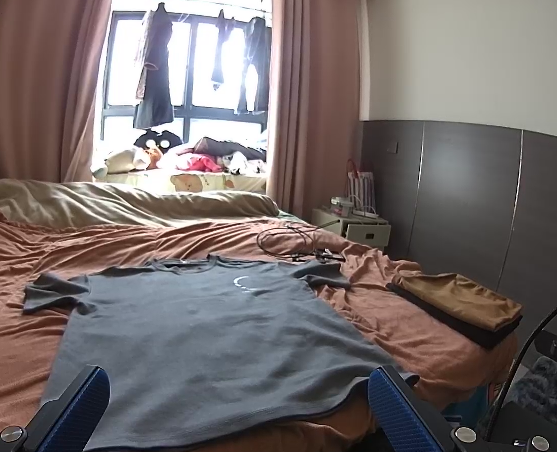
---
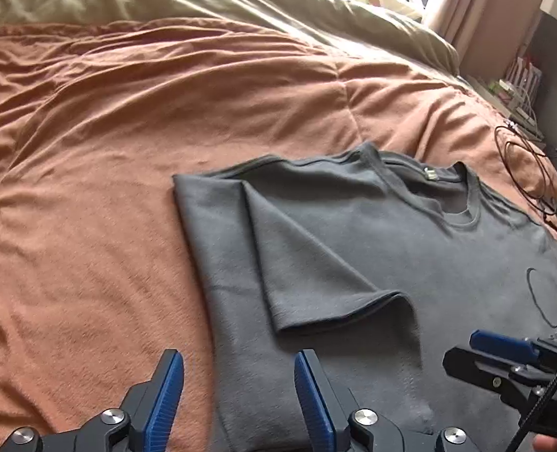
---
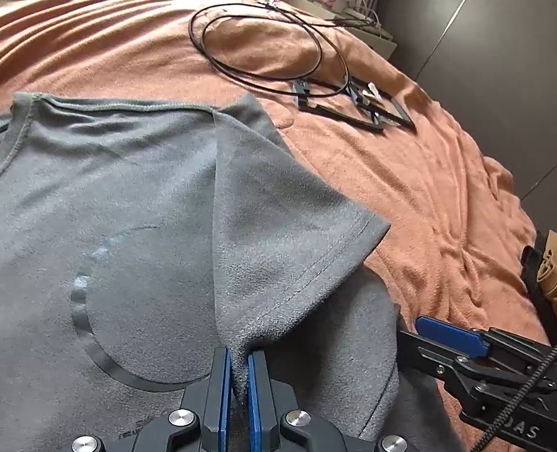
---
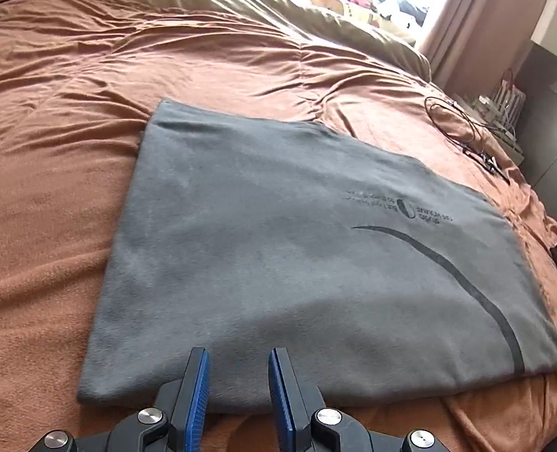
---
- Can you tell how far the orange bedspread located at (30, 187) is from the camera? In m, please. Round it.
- 0.2 metres.
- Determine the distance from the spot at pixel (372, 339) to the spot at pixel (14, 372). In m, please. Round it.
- 0.2 metres.
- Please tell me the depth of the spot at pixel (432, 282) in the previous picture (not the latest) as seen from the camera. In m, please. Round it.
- 0.2 metres.
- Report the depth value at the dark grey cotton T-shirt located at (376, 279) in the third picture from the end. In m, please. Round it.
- 0.2 metres.
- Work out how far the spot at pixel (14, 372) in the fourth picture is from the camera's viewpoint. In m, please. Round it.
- 0.1 metres.
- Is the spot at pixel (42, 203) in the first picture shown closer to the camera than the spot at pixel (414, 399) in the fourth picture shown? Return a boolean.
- False
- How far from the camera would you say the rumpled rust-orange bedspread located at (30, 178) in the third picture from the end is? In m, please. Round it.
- 0.2 metres.
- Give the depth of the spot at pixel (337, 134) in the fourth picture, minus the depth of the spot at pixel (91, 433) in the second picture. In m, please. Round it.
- 0.4 metres.
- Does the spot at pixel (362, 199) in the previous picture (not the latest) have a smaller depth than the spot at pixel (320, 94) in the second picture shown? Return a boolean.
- True
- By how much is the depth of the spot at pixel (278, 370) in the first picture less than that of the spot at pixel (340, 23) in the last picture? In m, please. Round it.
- 0.5 metres.
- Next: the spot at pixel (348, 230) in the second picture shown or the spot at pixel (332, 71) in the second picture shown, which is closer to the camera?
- The spot at pixel (348, 230) in the second picture shown.
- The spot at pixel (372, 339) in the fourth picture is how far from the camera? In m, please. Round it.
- 0.2 metres.
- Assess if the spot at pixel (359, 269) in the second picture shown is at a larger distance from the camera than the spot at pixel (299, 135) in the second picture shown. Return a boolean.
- False
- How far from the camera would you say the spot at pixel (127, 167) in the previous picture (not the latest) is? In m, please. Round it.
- 0.2 metres.
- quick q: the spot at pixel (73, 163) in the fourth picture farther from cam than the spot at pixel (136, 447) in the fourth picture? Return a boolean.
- True
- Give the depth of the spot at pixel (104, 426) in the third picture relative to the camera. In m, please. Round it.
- 0.1 metres.
